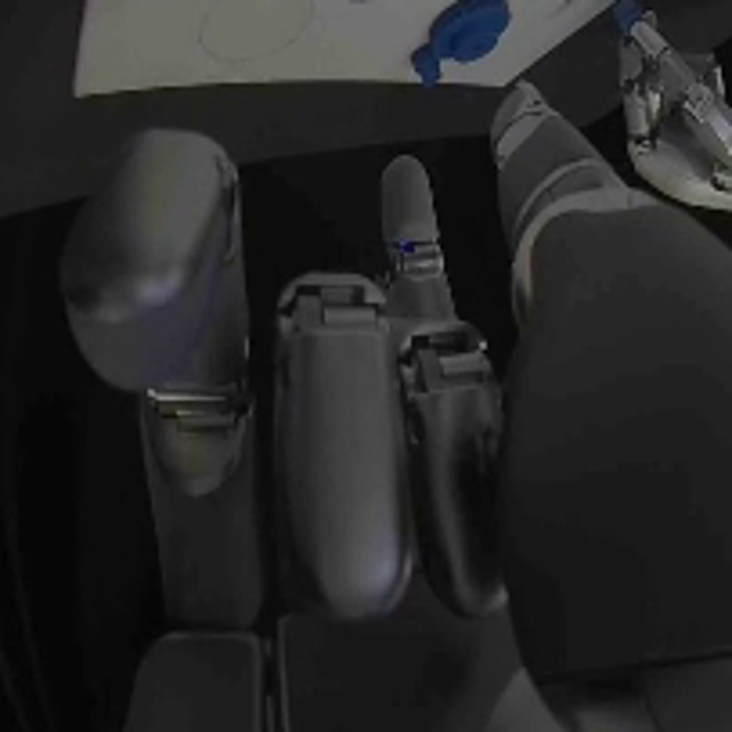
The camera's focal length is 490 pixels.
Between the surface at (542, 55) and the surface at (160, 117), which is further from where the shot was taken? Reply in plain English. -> It would be the surface at (542, 55).
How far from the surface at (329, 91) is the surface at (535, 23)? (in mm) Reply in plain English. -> That's roughly 175 mm.
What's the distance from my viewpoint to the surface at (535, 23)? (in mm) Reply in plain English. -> Estimated at 337 mm.
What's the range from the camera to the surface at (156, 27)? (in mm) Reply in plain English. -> Roughly 212 mm.
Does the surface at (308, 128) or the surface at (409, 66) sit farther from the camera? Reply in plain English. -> The farther one is the surface at (308, 128).
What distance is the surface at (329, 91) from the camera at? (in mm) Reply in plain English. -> The depth is 350 mm.
